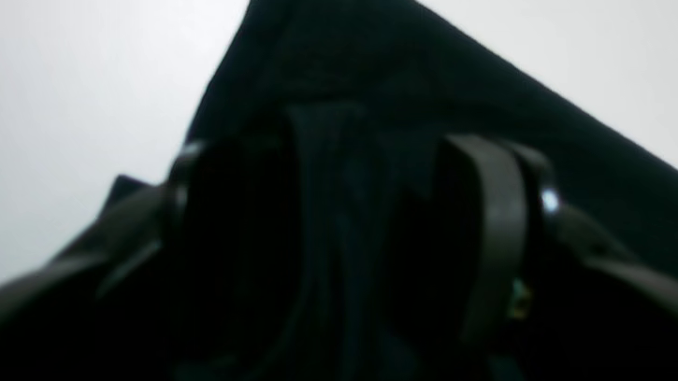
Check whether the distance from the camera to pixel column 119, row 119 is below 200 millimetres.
yes
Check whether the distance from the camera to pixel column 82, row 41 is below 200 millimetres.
yes
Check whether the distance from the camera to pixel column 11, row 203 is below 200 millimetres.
yes
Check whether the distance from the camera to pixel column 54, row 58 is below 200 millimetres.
yes
